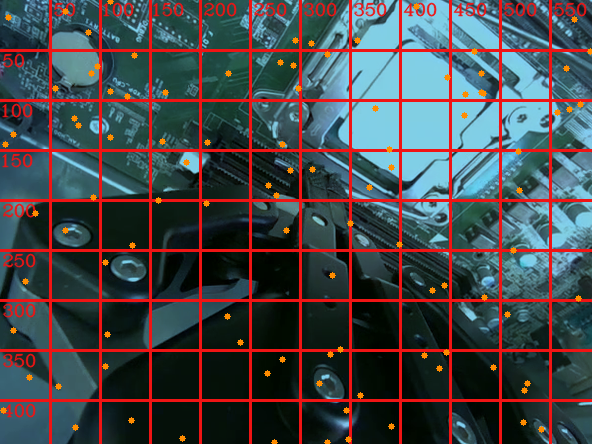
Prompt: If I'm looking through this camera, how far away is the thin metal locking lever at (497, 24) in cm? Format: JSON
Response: {"answer_cm": 13.1}

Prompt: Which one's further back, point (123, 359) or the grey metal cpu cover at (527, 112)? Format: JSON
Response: {"answer": "grey metal cpu cover at (527, 112)"}

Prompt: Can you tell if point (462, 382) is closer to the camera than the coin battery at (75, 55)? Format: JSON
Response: {"answer": true}

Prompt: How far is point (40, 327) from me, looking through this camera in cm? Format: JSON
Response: {"answer_cm": 6.9}

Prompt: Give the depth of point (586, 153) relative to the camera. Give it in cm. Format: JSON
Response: {"answer_cm": 15.1}

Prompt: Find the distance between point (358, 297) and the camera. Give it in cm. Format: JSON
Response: {"answer_cm": 10.5}

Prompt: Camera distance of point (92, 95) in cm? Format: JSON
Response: {"answer_cm": 15.3}

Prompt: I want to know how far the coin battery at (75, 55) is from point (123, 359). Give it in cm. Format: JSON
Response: {"answer_cm": 12.2}

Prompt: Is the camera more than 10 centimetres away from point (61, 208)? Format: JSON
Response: {"answer": false}

